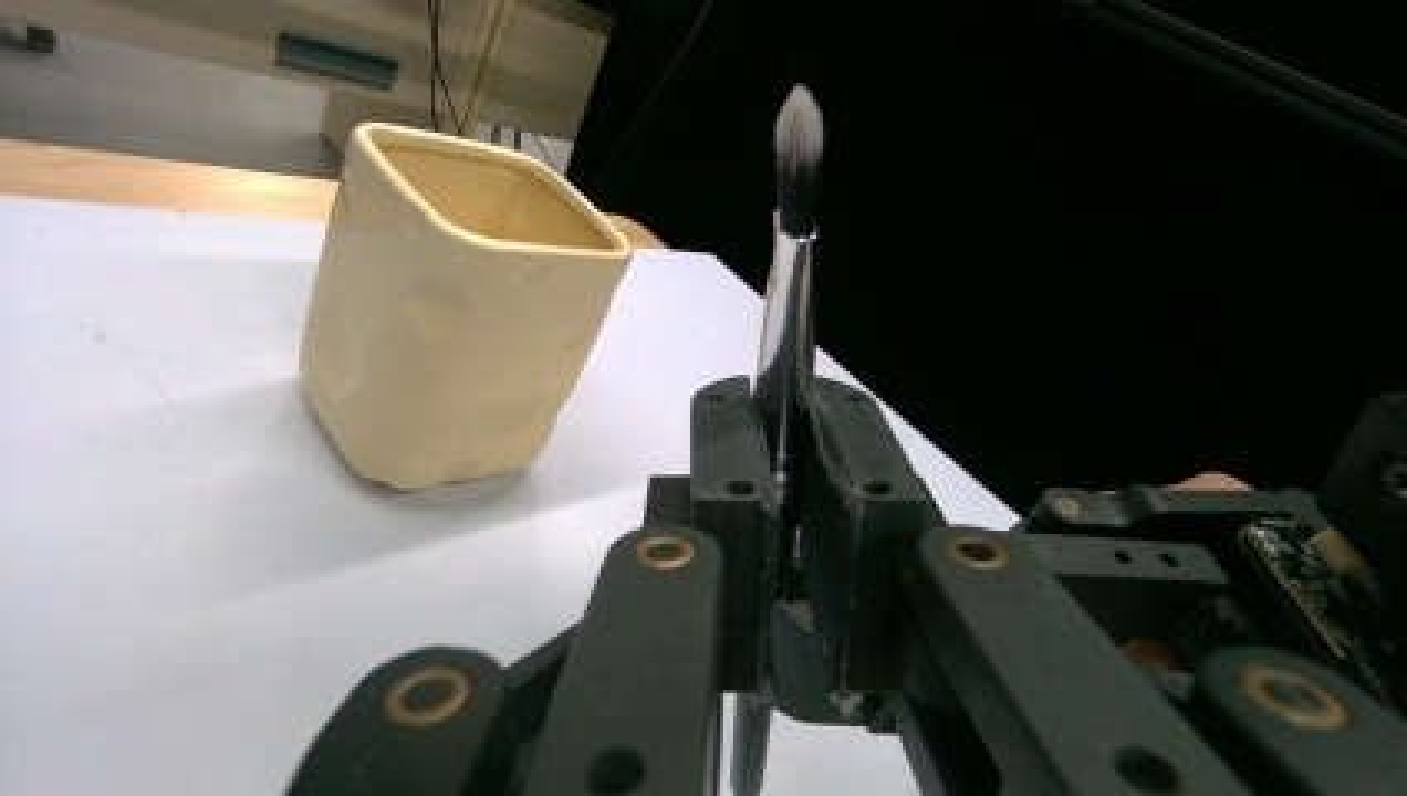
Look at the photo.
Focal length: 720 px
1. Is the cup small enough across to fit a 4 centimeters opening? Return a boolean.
false
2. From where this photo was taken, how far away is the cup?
Close to 21.1 centimeters.
